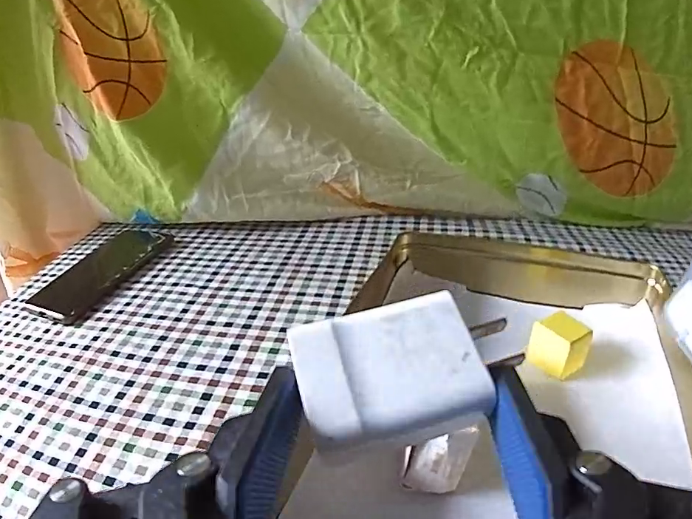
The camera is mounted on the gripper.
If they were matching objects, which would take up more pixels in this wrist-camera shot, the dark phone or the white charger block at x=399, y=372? the white charger block
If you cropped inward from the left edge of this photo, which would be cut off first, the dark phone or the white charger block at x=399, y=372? the dark phone
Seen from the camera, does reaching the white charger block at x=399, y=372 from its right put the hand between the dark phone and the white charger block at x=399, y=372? no
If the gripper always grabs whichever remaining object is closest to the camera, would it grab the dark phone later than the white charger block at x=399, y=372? yes
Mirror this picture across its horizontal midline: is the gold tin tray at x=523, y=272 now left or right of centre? right
